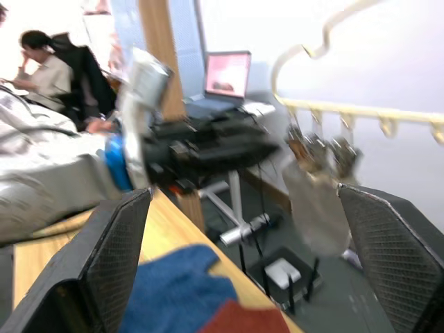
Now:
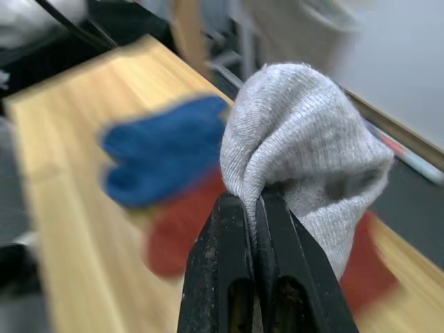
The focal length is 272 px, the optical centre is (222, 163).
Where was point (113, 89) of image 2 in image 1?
hidden
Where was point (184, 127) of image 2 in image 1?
[179, 280]
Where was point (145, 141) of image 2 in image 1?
[142, 293]
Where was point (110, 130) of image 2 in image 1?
hidden
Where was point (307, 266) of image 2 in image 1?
on the gripper
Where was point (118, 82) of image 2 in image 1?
hidden
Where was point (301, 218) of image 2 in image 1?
out of view
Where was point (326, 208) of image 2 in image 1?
out of view
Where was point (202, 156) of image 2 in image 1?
[195, 311]
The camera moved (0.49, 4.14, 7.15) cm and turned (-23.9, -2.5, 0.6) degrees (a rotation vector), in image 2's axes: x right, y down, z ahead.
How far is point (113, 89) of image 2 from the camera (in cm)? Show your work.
Same point in image 1: hidden, so can't triangulate
Depth ≈ 45.0 cm
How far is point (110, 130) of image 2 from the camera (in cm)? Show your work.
Same point in image 1: hidden, so can't triangulate
Depth ≈ 35.5 cm
